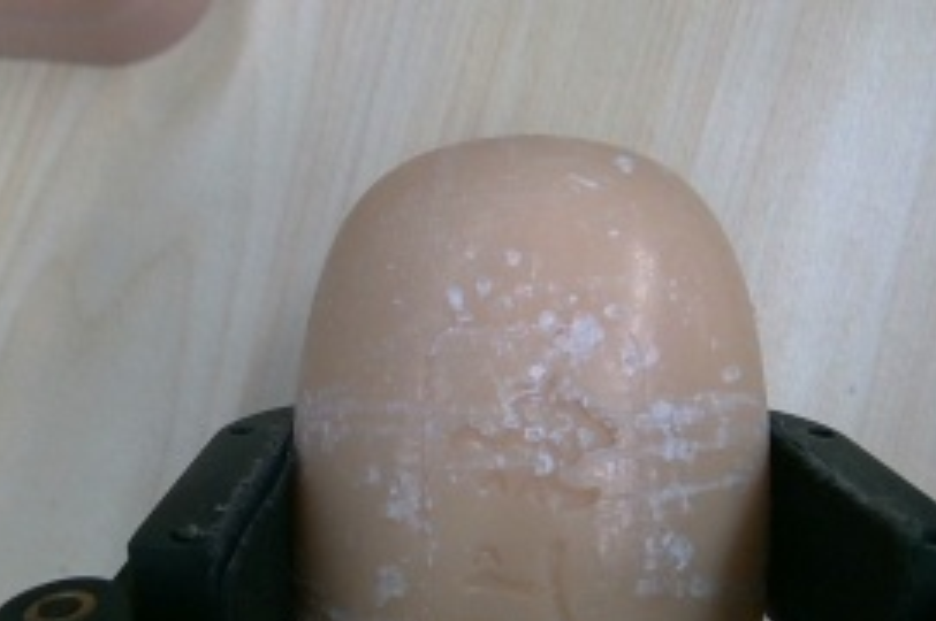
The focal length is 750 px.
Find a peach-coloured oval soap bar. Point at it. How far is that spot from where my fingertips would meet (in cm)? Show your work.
Where the fingertips would meet: at (524, 457), depth ~ 11.2 cm
Peach-coloured oval soap bar: at (533, 398), depth ~ 7.3 cm
Ahead = object depth - fingertip depth = 7.3 - 11.2 = -3.9 cm
Right of the fingertips ~ -0.3 cm
Down from the fingertips ~ -0.8 cm
Total distance = sqrt(ahead**2 + right**2 + down**2) = sqrt((-3.9)**2 + (-0.3)**2 + (-0.8)**2) = 4.0 cm
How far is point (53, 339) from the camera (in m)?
0.140
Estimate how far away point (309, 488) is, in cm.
8.2
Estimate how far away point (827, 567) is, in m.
0.078
